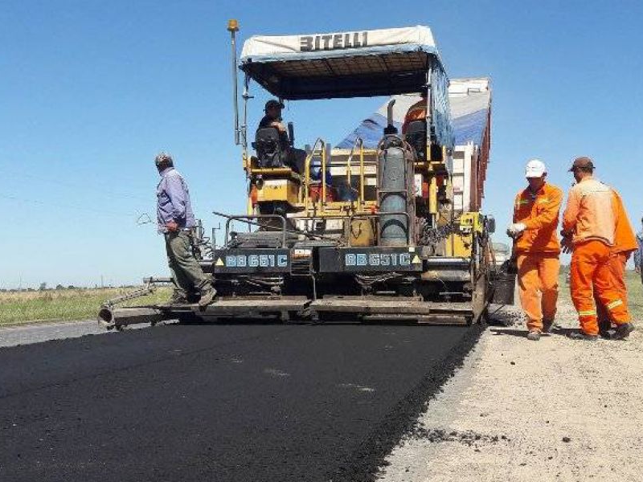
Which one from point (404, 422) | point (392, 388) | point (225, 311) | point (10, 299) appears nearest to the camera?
point (404, 422)

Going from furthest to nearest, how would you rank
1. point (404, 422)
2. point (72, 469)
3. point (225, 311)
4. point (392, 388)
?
point (225, 311)
point (392, 388)
point (404, 422)
point (72, 469)

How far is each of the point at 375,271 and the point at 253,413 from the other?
4467mm

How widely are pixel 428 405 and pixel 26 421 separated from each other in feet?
5.98

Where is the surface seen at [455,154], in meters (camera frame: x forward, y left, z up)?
(11.87, -2.12, 1.37)

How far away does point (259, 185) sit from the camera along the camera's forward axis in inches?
342

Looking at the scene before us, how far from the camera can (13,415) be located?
3202mm

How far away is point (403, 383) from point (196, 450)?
1.63 m

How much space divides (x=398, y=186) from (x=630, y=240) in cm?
233

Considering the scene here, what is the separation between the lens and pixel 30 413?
128 inches

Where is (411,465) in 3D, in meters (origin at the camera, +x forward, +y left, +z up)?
(2.63, -0.32, -0.79)

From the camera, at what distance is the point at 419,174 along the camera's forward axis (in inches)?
338

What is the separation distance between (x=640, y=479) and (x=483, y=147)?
12.2 meters

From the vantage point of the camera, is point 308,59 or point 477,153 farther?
point 477,153

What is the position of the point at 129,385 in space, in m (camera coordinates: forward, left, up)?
(3.91, 1.01, -0.76)

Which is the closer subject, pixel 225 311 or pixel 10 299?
pixel 225 311

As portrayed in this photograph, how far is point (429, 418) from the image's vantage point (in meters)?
3.35

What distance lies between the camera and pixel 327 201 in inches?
350

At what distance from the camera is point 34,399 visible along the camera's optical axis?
3539mm

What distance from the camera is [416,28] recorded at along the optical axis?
8416mm

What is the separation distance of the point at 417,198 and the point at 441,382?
4.54 meters

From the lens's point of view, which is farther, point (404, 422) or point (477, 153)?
point (477, 153)

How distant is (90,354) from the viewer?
203 inches
